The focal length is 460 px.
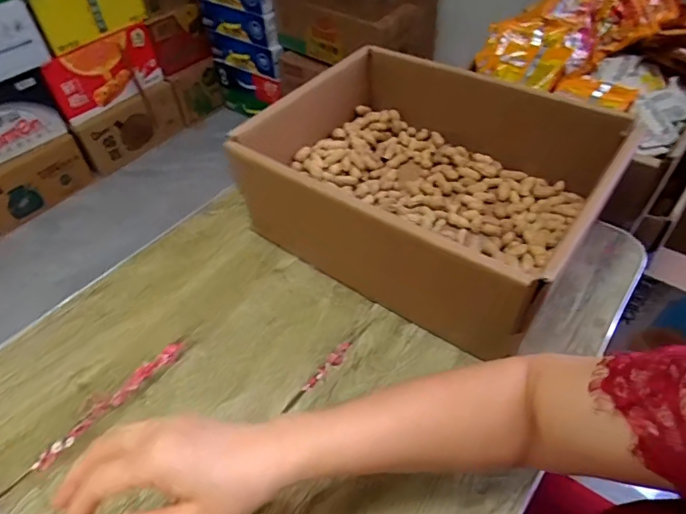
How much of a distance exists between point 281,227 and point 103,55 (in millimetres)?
1530

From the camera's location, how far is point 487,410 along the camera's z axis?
1.079ft

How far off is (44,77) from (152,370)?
1.525 metres

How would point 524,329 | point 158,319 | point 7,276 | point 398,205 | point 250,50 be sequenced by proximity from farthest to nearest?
point 250,50 > point 7,276 > point 398,205 > point 158,319 > point 524,329

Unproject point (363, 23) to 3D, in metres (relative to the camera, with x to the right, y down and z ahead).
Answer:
(0.064, -0.728, 1.451)

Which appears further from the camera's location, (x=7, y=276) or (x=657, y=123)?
(x=7, y=276)

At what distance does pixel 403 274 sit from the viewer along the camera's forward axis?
485 millimetres

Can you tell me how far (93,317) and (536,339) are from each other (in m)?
0.512

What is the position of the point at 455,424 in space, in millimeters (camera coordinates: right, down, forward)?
(81, 120, 333)

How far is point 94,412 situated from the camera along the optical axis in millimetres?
477

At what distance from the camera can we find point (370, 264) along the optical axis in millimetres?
509

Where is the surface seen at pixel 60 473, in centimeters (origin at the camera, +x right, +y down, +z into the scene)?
(-26.5, 20.3, 43.6)

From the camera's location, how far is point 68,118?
171.0 centimetres

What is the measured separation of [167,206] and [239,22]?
31.53 inches

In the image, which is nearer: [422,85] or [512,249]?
[512,249]

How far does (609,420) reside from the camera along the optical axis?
0.270 m

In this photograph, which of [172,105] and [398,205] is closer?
[398,205]

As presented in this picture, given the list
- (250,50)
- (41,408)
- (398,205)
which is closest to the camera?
(41,408)

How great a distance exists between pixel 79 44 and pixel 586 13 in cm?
162.3

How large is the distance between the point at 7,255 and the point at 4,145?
1.247 feet

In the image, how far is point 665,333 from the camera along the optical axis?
3.458 feet

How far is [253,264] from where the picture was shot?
61.2 centimetres

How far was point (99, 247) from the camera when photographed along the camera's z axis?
67.08 inches
